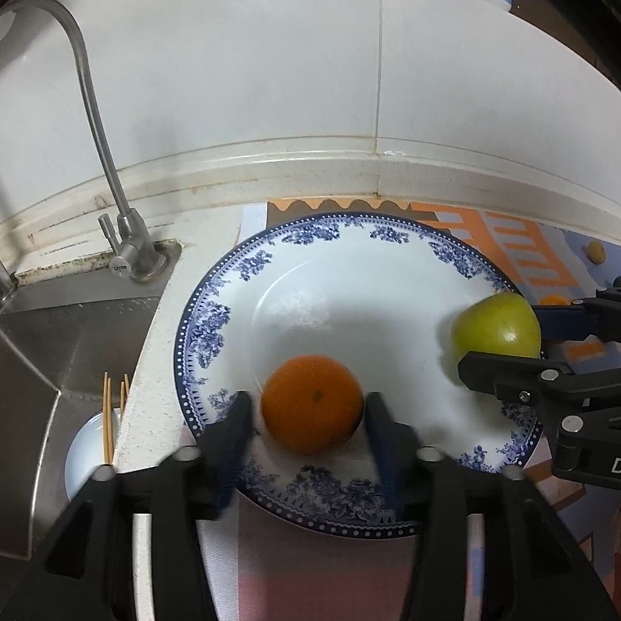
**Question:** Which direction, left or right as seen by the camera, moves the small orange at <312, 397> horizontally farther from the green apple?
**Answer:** Left

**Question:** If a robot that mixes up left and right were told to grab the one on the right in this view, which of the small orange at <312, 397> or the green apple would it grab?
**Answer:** The small orange

